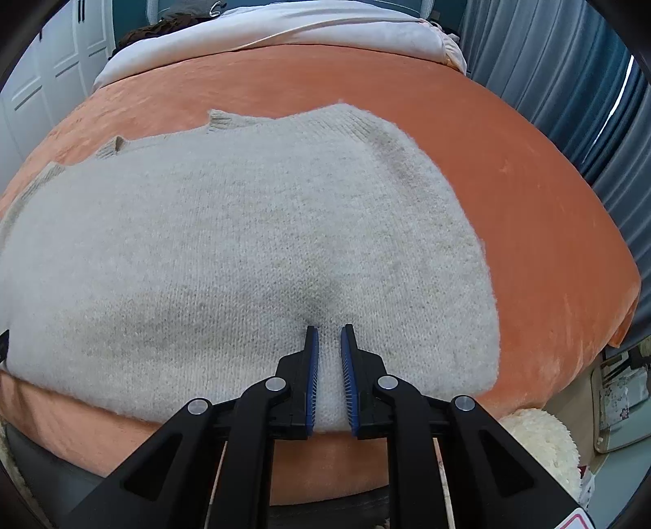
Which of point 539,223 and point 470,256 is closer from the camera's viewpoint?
point 470,256

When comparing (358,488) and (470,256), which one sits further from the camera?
(470,256)

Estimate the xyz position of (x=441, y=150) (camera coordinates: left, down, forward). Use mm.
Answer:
(-140, -151, 262)

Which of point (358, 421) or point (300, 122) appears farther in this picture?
point (300, 122)

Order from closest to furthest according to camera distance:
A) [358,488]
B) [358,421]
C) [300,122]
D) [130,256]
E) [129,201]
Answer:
[358,421] < [358,488] < [130,256] < [129,201] < [300,122]

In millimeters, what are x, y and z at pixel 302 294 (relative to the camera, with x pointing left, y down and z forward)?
(12, 10, 120)

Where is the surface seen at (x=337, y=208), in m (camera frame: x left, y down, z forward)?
(-0.006, -0.039, 0.147)

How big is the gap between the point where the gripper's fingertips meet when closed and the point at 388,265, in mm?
51

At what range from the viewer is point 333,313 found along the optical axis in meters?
0.12

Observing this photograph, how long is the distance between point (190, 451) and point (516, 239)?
0.28 meters

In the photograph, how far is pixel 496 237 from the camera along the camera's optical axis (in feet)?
0.63

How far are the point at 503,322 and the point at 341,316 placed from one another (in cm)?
12.3

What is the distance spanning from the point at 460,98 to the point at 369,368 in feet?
2.37

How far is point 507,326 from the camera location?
147 millimetres

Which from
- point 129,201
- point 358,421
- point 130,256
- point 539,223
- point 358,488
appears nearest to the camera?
point 358,421

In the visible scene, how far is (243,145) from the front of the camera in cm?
18.2

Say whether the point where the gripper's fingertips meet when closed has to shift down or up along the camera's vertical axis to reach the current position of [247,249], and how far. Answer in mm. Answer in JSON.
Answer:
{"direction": "up", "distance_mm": 49}

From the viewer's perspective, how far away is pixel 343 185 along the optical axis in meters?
0.16

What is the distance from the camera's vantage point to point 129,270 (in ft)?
0.38

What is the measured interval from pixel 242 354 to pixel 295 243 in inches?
2.45

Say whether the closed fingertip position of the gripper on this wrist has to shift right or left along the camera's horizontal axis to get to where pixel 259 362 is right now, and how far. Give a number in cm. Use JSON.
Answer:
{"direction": "left", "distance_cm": 3.2}

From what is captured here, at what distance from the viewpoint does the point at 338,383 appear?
0.10 meters

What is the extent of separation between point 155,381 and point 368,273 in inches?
4.83

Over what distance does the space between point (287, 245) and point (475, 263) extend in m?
0.11

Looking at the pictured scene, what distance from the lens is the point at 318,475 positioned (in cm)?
9.6

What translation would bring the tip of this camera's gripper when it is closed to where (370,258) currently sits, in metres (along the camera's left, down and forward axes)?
(-0.022, -0.045, 0.004)

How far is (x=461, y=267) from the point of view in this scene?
133mm
